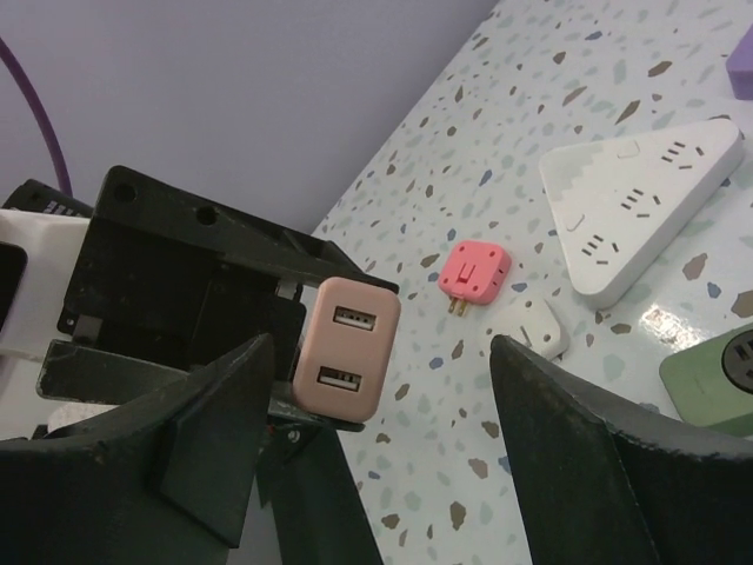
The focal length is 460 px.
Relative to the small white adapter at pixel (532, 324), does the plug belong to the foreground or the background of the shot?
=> the foreground
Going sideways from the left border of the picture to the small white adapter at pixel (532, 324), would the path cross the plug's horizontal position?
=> yes
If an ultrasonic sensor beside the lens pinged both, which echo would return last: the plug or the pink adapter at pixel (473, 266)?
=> the pink adapter
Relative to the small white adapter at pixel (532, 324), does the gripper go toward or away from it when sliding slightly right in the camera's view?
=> toward
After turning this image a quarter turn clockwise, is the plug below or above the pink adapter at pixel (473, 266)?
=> above
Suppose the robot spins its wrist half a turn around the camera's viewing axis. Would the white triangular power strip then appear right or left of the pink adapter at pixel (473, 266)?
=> left
